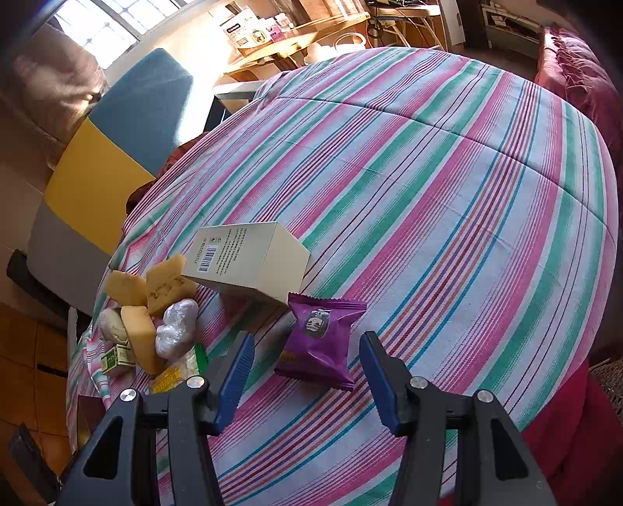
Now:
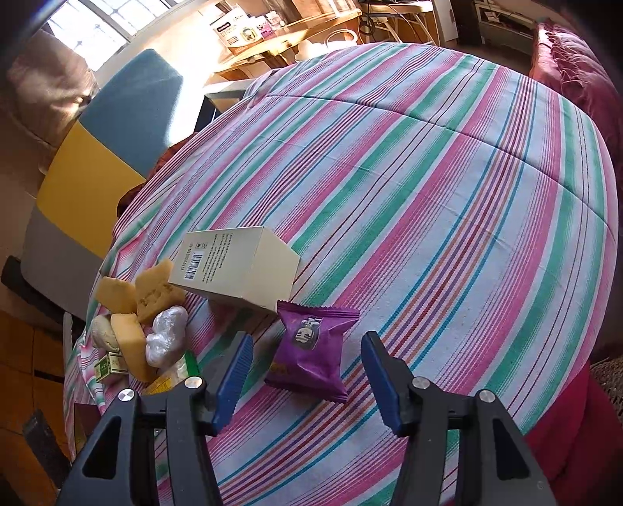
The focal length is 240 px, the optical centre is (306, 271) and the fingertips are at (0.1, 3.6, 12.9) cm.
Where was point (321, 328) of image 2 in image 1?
[330, 318]
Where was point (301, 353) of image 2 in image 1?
[311, 342]
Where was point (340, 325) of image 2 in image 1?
[348, 316]
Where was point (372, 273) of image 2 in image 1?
[379, 268]
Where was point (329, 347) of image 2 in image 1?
[338, 337]
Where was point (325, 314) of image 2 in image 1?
[334, 305]
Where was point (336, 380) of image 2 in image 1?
[343, 369]
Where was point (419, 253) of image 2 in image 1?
[423, 251]
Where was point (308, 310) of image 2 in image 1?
[318, 302]
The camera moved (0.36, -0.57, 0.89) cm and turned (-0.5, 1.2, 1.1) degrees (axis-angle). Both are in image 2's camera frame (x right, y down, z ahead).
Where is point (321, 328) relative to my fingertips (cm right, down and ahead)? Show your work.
Match in image 1: (330, 318)
Lens distortion: small
Corrected for the turn = (330, 318) rotated by (0.5, -1.2, -1.1) degrees = (326, 315)
Disparity in y = 315 - 328 = -13 px
Pixels from centre = 315 - 271 = 44 px
Depth = (focal length * move down - pixels from centre * move ahead) / disparity = (240 * (-0.57) - 44 * 0.89) / (-13) = (-136.8 - 39.16) / (-13) = -175.96 / (-13) = 13.5 cm
Right of the camera = (x - centre x) * depth / focal length = (321 - 306) * 13.5 / 240 = 0.8 cm
Down from the camera = (y - centre y) * depth / focal length = (328 - 271) * 13.5 / 240 = 3.2 cm
From the fingertips = (right, down, depth) - fingertips = (0.8, 3.2, 13.5) - (0.1, 3.6, 12.9) = (0.7, -0.4, 0.6) cm
If I closed now, would that point be between the fingertips? maybe
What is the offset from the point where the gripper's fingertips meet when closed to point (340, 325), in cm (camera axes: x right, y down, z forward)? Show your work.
Match in image 1: (348, 316)
Lens distortion: small
Corrected for the turn = (348, 316) rotated by (0.5, -1.2, -1.1) degrees = (344, 313)
Disparity in y = 313 - 325 = -12 px
Pixels from centre = 313 - 271 = 42 px
Depth = (focal length * move down - pixels from centre * move ahead) / disparity = (240 * (-0.57) - 42 * 0.89) / (-12) = (-136.8 - 37.38) / (-12) = -174.18 / (-12) = 14.5 cm
Right of the camera = (x - centre x) * depth / focal length = (340 - 306) * 14.5 / 240 = 2.1 cm
Down from the camera = (y - centre y) * depth / focal length = (325 - 271) * 14.5 / 240 = 3.3 cm
From the fingertips = (right, down, depth) - fingertips = (2.1, 3.3, 14.5) - (0.1, 3.6, 12.9) = (2.0, -0.3, 1.6) cm
If I closed now, would that point be between the fingertips? no
